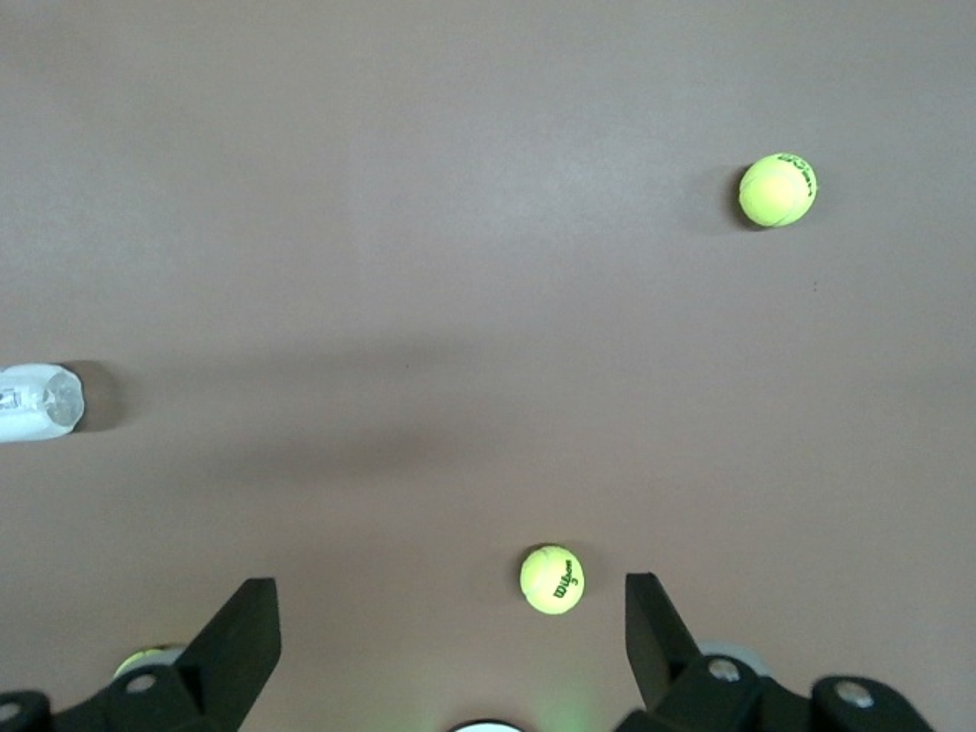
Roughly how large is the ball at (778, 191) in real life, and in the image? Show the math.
Physical size ≈ 6.5 cm
Edge pixels: (778, 154), (778, 226)
Apparent size = 226 − 154 = 72 px
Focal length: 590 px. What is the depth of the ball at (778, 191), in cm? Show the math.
Depth = focal length × physical size ÷ apparent size = 590 × 6.5 ÷ 72 = 53.3 cm
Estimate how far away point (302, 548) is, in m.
0.66
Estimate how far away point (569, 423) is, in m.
0.64
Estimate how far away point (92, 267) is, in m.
0.59
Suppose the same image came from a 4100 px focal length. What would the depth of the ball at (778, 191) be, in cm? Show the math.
Depth = focal length × physical size ÷ apparent size = 4100 × 6.5 ÷ 72 = 370.1 cm
